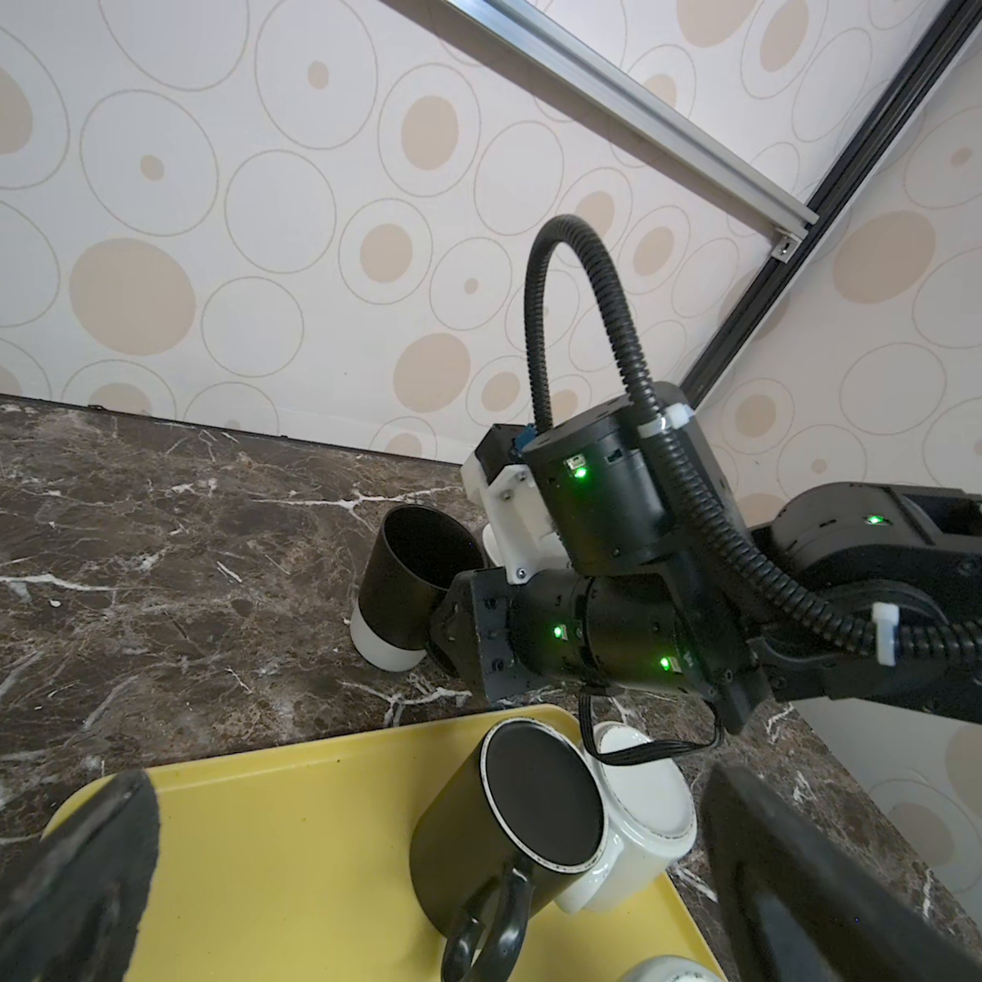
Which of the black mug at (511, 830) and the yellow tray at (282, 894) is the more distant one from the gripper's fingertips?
the yellow tray
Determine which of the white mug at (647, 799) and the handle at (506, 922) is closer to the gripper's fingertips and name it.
the handle
